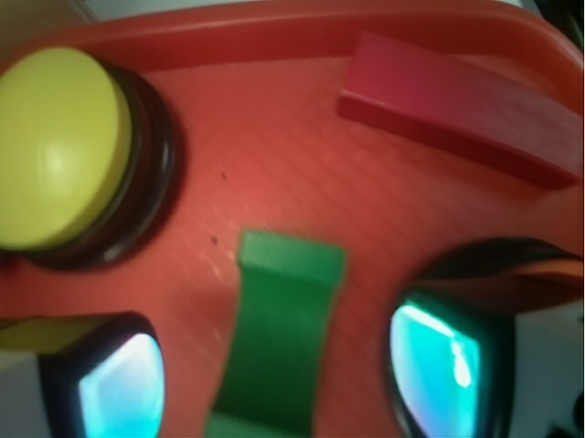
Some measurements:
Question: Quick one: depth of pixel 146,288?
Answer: 11.7cm

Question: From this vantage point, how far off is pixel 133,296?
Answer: 11.7cm

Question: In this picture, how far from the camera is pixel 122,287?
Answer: 11.8cm

